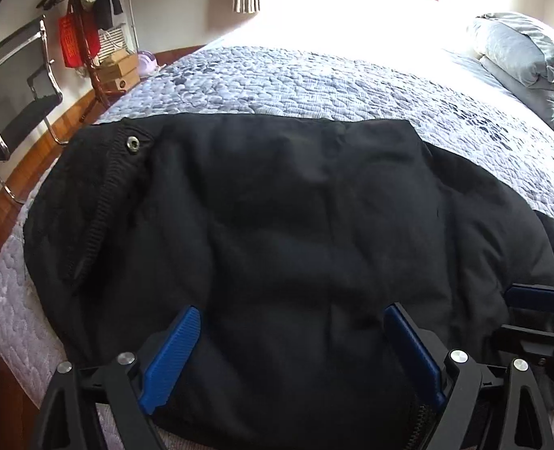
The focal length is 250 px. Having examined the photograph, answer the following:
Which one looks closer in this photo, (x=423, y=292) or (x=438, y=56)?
(x=423, y=292)

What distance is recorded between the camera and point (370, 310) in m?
0.112

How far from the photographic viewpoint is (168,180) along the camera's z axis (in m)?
0.145

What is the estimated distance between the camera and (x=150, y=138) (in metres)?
0.155

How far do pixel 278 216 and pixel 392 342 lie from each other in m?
0.087

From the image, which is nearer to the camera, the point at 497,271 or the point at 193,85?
the point at 497,271

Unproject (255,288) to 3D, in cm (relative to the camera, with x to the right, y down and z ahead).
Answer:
(-1.1, 3.1, 11.9)

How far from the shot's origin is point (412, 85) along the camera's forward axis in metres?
0.405

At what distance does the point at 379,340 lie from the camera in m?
0.104

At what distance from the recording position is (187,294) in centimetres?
11.8

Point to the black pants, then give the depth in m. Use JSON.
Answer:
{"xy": [284, 244], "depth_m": 0.128}

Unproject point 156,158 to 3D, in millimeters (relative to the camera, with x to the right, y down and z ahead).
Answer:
(-84, -47, 153)

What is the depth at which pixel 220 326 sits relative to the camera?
111 millimetres

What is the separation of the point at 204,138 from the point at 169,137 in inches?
1.16

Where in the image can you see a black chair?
(13, 95)

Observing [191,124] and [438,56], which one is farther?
[438,56]

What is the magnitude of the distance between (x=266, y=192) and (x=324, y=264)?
52 mm

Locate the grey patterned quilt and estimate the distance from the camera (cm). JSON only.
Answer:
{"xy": [333, 83], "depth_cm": 34.8}

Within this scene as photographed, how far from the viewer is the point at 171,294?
0.116 metres

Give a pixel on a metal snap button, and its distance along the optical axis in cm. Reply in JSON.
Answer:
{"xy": [133, 143], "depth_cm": 14.8}

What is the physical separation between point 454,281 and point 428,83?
1.823ft
